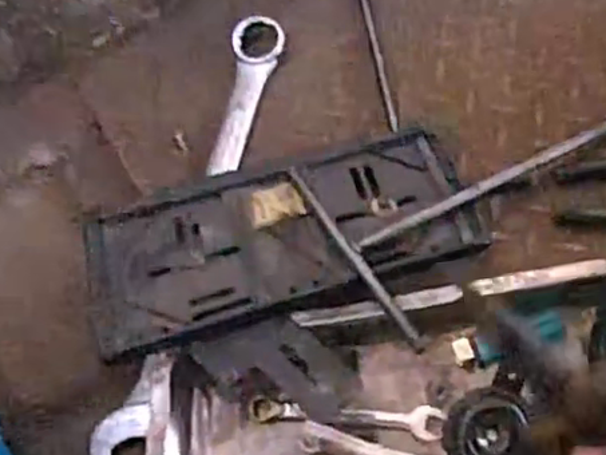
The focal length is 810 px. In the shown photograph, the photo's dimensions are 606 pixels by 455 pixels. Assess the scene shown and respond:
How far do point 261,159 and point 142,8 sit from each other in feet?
0.63

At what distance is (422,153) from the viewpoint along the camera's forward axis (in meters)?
0.65

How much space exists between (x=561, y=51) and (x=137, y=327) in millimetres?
428

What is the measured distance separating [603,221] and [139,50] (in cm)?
44.4

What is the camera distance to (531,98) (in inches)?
26.54

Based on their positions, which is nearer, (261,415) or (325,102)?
(261,415)

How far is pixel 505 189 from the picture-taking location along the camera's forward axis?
0.63m

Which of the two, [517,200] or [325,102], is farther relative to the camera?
[325,102]

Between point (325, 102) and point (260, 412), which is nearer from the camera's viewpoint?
point (260, 412)

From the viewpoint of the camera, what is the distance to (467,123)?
0.68 m

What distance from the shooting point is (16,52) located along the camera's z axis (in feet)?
2.39

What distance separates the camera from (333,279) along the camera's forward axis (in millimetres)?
589

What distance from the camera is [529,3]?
2.361 feet

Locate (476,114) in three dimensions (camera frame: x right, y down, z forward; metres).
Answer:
(0.153, -0.098, 0.681)

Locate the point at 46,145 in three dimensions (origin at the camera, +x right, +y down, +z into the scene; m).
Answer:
(-0.218, -0.074, 0.754)

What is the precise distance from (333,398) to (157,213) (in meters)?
0.20

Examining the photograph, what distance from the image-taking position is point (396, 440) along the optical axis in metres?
0.57

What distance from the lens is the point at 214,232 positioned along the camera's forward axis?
636 mm

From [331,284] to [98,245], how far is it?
18.1 centimetres

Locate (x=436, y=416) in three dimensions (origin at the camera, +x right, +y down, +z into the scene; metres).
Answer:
(0.098, 0.135, 0.575)

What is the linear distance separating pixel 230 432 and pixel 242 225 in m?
0.15
